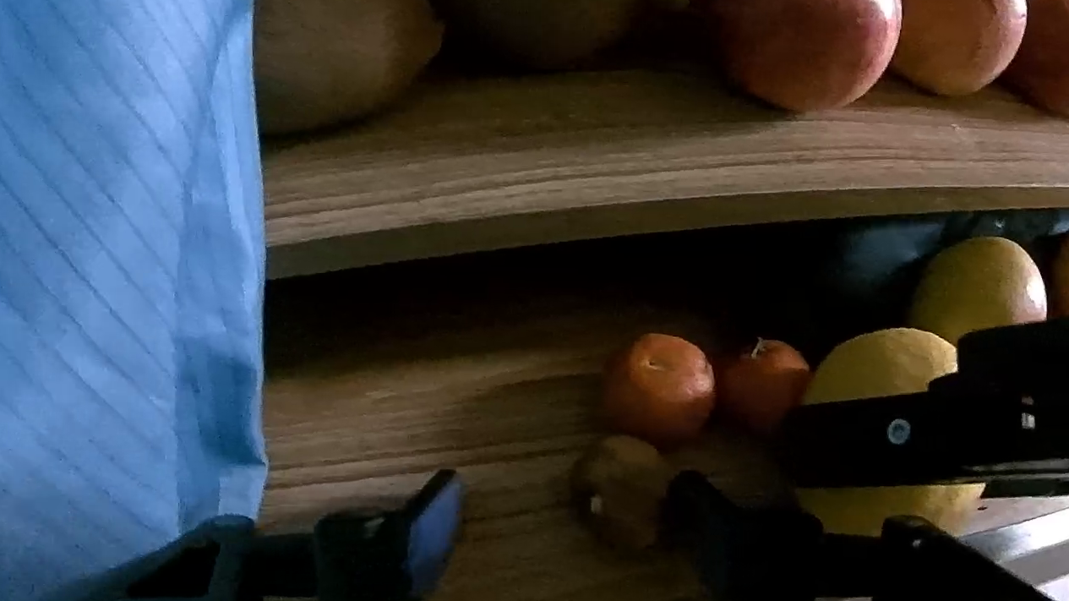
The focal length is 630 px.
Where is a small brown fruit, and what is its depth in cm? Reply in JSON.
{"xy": [619, 490], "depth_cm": 15.3}
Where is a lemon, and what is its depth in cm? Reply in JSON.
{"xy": [875, 371], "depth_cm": 13.7}
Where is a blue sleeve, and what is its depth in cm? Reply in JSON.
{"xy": [62, 167], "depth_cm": 6.3}
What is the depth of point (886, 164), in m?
0.162
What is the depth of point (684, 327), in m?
0.203
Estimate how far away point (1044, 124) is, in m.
0.193
